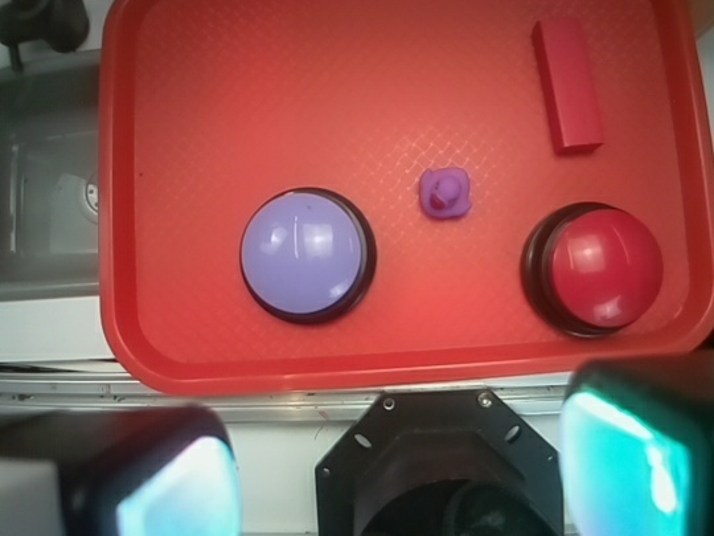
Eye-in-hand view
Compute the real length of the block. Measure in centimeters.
9.4

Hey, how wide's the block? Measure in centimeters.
3.3

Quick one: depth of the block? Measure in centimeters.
28.5

